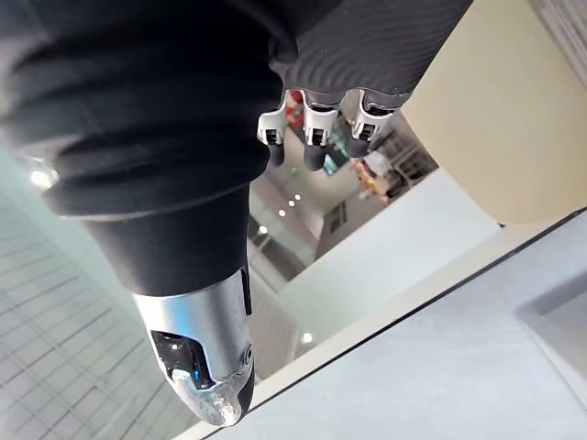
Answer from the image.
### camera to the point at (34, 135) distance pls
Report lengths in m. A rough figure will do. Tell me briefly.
The point at (34, 135) is at a depth of 0.05 meters.

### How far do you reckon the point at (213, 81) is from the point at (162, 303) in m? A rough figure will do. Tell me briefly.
The point at (162, 303) lies at a distance from the point at (213, 81) of about 0.05 meters.

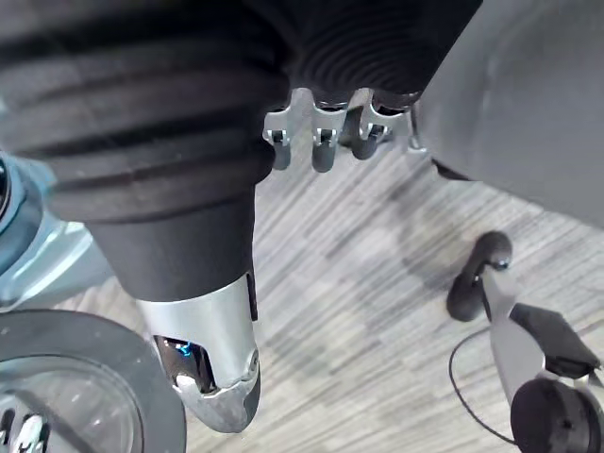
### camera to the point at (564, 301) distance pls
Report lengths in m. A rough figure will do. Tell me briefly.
The point at (564, 301) is at a depth of 0.53 meters.

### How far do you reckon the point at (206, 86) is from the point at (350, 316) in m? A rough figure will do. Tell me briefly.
The point at (350, 316) lies at a distance from the point at (206, 86) of about 0.68 meters.

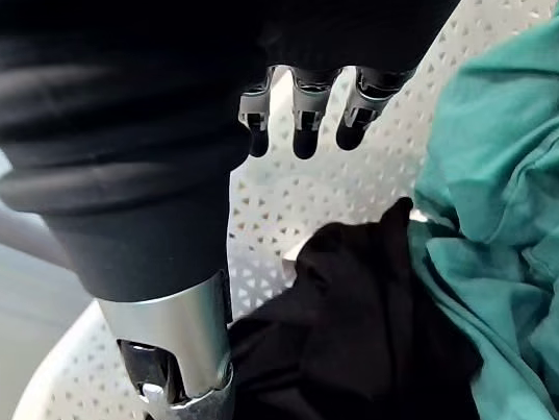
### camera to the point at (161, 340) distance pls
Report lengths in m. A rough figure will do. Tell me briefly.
The point at (161, 340) is at a depth of 0.06 meters.

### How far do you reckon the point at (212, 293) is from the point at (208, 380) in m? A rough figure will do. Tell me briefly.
The point at (208, 380) lies at a distance from the point at (212, 293) of about 0.02 meters.

